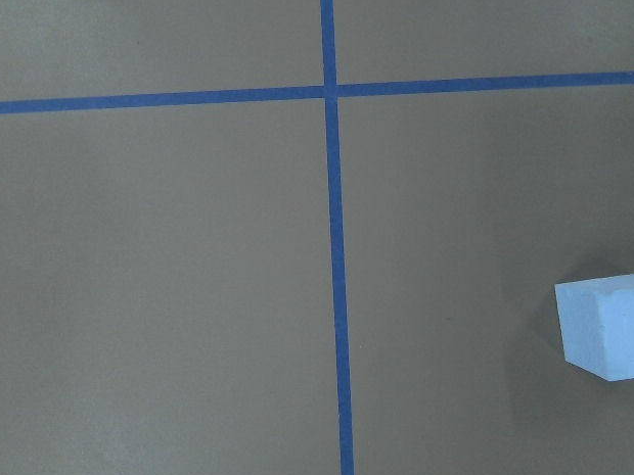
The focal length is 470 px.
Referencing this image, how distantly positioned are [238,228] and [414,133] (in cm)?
15.6

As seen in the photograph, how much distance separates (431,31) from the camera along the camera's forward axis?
369 millimetres

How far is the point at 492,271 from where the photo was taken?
14.42 inches

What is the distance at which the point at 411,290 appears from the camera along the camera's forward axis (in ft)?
1.204

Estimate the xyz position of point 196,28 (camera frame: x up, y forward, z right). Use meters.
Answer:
(0.164, 0.372, -0.094)

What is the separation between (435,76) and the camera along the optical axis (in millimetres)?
369

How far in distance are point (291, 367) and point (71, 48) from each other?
0.305 m

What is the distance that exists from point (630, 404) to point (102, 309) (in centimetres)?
41.5

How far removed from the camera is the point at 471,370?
365mm

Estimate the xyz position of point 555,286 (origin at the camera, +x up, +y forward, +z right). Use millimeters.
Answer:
(-38, 363, 183)

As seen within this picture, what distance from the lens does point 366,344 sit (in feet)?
1.204

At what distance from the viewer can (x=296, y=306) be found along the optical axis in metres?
0.368

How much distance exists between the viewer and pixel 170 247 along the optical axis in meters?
0.371

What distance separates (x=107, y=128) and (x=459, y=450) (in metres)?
0.371

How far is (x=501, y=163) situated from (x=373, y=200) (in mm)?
103

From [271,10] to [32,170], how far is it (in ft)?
0.741

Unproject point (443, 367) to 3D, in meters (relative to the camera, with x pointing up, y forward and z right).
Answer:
(-0.100, 0.366, 0.097)

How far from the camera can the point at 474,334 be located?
0.366 metres
